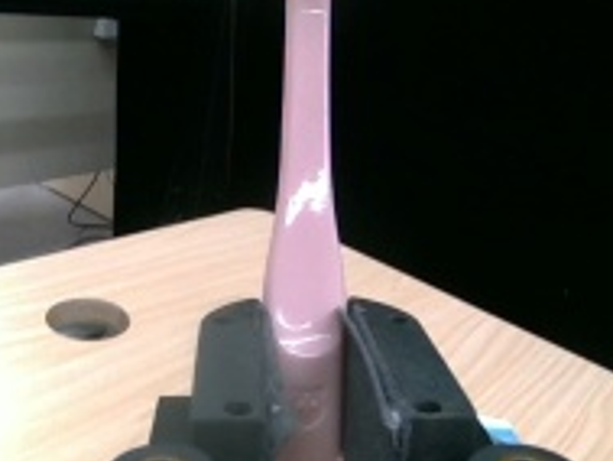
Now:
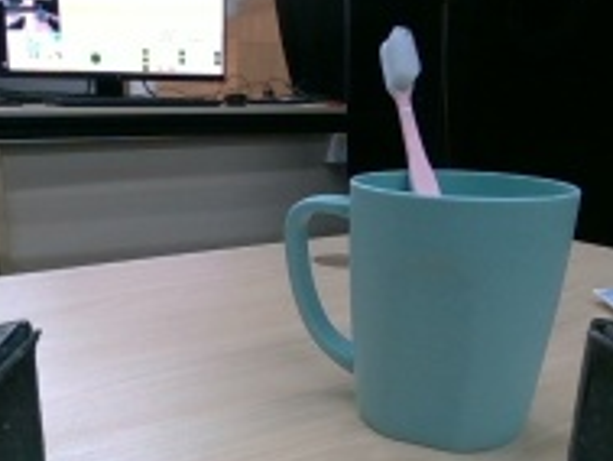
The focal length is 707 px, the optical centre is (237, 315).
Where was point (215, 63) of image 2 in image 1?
out of view
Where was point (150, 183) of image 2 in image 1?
out of view
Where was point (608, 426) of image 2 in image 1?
on the gripper
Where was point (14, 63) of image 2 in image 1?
out of view
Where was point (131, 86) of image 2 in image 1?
out of view
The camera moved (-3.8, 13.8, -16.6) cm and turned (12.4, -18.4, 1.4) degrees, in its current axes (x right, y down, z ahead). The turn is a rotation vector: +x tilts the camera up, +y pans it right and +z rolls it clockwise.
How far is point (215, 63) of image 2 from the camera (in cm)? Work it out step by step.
Same point in image 1: out of view, so can't triangulate
Estimated depth ~ 187.6 cm
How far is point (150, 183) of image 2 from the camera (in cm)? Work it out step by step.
Same point in image 1: out of view, so can't triangulate
Estimated depth ~ 163.4 cm
